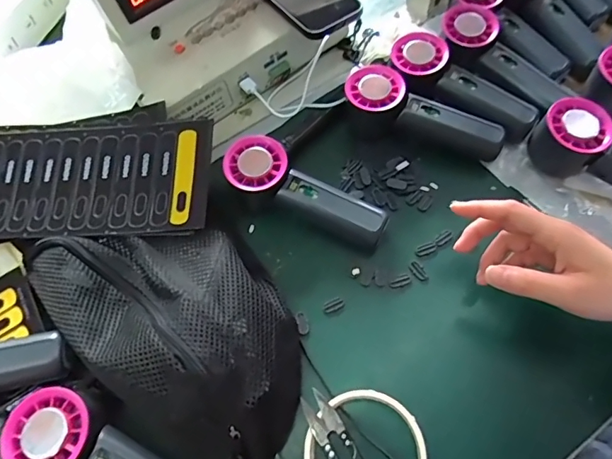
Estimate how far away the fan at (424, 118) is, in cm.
46.7
